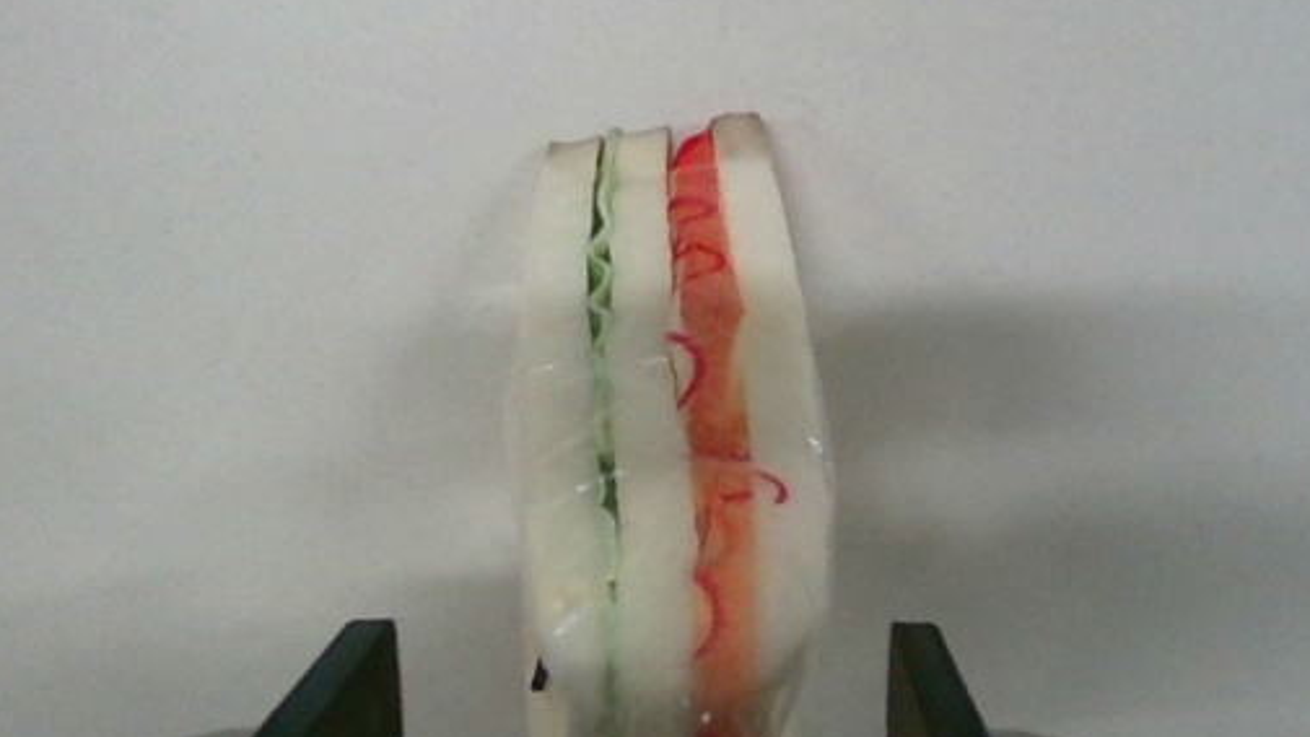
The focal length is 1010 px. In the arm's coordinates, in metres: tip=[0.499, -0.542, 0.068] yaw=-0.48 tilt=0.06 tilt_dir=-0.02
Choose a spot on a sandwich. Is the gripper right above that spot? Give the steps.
Sandwich: at (675, 525)
Where the gripper would land: (651, 652)
Gap right in the picture ≈ 0.004 m
Gap up in the picture ≈ 0.026 m
Picture right, in the arm's axes = (cos(yaw), sin(yaw)) = (cos(-0.48), sin(-0.48)) = (0.887, -0.462)
Picture up, in the arm's axes = (-sin(yaw), cos(yaw)) = (0.462, 0.887)
Move = gap right × picture right + gap up × picture up = 0.004 × (0.887, -0.462) + 0.026 × (0.462, 0.887) = (0.016, 0.021) m
Goal = tip + move = (0.499, -0.542) + (0.016, 0.021) = (0.515, -0.521) m
Length of the move = √(0.016² + 0.021²) = 0.026 m
Lined up (within 0.02 m)? 0.026 ≥ 0.02, so no
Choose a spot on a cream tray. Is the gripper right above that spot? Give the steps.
Cream tray: at (1134, 84)
Where the gripper would land: (651, 652)
Gap right in the picture ≈ 0.106 m
Gap up in the picture ≈ 0.096 m
Picture right, in the arm's axes = (cos(yaw), sin(yaw)) = (cos(-0.48), sin(-0.48)) = (0.887, -0.462)
Picture up, in the arm's axes = (-sin(yaw), cos(yaw)) = (0.462, 0.887)
Move = gap right × picture right + gap up × picture up = 0.106 × (0.887, -0.462) + 0.096 × (0.462, 0.887) = (0.138, 0.036) m
Goal = tip + move = (0.499, -0.542) + (0.138, 0.036) = (0.637, -0.506) m
Length of the move = √(0.138² + 0.036²) = 0.143 m
Lined up (within 0.02 m)? 0.143 ≥ 0.02, so no
